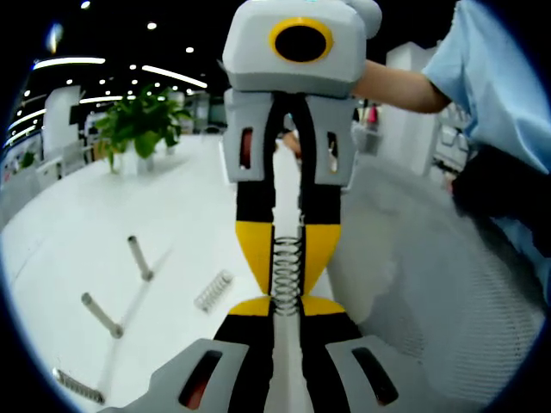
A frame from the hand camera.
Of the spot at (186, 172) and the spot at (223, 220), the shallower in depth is the spot at (223, 220).
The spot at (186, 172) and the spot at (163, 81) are 219.7 in apart.
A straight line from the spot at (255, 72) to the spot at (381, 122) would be 105.9 in long.
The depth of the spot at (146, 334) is 4.1 in.
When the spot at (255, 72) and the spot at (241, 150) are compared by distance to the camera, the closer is the spot at (255, 72).
